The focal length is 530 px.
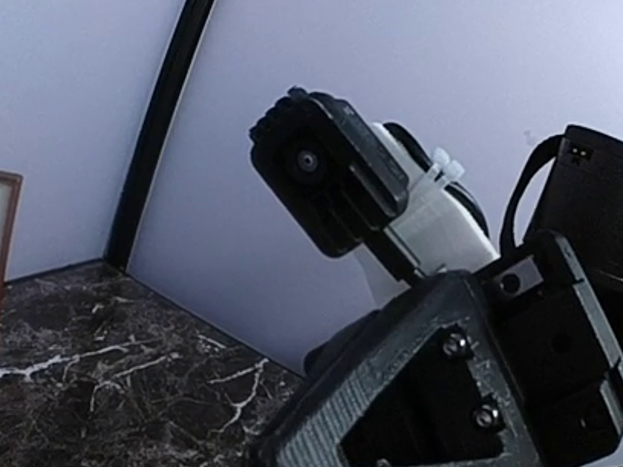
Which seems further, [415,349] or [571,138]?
[571,138]

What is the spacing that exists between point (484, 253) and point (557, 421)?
0.063 meters

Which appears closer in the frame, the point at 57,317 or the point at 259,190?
the point at 57,317

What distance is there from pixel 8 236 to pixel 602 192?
14.08 inches

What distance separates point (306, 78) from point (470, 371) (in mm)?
619

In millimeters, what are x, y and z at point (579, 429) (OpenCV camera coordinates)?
(74, 53, 126)

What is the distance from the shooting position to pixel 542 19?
57.5cm

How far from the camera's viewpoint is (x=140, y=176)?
2.576 ft

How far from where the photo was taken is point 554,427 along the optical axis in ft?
0.425

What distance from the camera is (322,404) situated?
10.5 centimetres

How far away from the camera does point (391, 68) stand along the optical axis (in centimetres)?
65.4

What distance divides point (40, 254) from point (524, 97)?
66.9 cm

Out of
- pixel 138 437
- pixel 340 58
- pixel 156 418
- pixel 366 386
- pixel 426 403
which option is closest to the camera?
pixel 366 386

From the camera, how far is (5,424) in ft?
1.243

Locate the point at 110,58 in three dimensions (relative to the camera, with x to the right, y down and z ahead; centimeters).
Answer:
(-26.2, -23.2, 63.4)

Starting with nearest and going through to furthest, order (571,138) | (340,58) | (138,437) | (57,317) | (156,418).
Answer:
1. (571,138)
2. (138,437)
3. (156,418)
4. (57,317)
5. (340,58)

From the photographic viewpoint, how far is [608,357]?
0.129 meters

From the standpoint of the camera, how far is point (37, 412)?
41.2 centimetres

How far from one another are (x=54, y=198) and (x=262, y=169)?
570mm

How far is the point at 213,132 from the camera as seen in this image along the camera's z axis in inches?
29.88

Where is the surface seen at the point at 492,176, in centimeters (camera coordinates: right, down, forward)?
(22.4, -7.1, 62.6)

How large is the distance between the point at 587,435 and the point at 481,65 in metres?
0.571

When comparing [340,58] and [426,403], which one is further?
[340,58]
